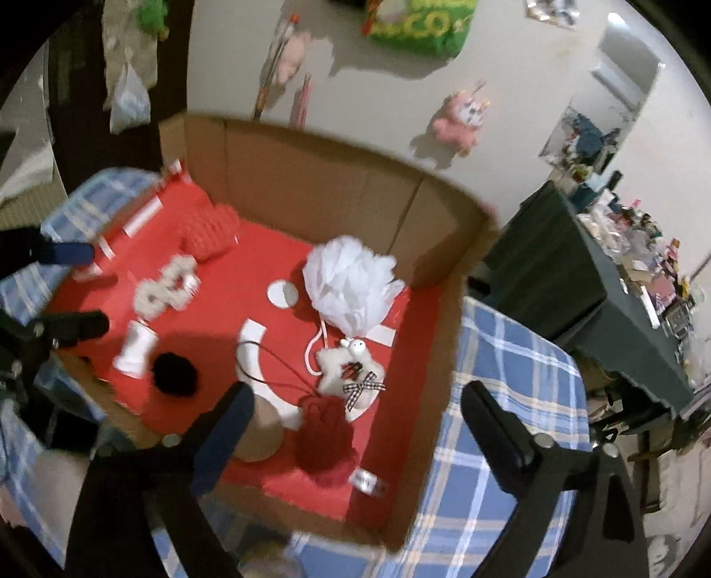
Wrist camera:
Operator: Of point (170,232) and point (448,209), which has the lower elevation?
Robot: point (170,232)
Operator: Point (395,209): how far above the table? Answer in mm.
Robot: about 88 millimeters
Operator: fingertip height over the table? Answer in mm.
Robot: about 108 millimeters
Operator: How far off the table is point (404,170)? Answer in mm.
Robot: about 131 millimeters
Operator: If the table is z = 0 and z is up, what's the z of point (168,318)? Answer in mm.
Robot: about 0 millimeters
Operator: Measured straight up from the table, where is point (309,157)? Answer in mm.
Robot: about 112 millimeters
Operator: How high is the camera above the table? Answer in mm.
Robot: about 233 millimeters
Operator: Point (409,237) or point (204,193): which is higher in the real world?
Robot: point (409,237)
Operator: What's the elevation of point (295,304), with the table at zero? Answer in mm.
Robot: about 0 millimeters
